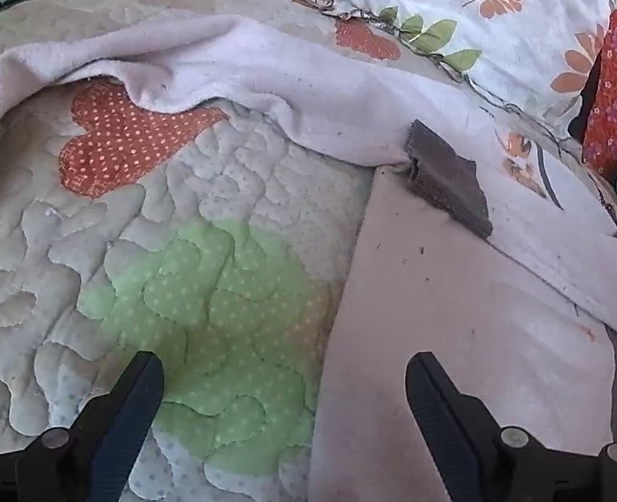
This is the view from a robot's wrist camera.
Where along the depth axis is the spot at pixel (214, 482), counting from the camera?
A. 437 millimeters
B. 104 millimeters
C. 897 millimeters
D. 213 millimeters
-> B.
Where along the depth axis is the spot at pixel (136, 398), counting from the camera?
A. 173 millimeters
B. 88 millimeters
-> B.
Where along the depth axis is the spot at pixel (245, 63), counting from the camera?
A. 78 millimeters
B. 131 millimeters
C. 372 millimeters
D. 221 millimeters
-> D.
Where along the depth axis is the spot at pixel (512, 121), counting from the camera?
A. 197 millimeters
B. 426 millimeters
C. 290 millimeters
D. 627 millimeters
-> B.
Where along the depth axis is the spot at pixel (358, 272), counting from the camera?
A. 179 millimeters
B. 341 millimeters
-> A.
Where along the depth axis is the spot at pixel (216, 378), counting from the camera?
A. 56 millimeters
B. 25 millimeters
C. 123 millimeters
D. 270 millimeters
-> C.
